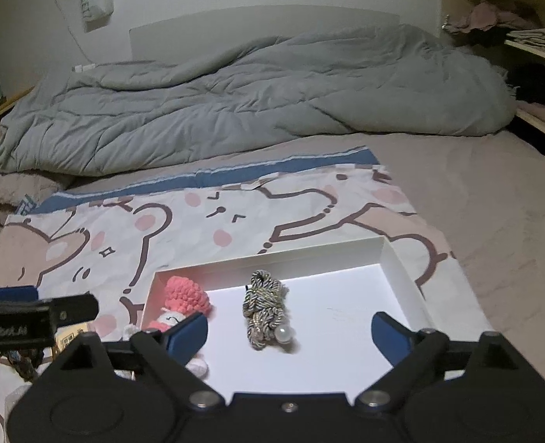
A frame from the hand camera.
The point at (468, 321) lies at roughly 0.281 meters from the camera.
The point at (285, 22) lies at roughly 1.003 meters from the camera.
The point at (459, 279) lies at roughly 0.325 meters from the camera.
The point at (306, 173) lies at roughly 0.581 meters from the camera.
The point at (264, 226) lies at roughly 0.486 meters from the camera.
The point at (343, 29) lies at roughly 0.898 meters from the camera.
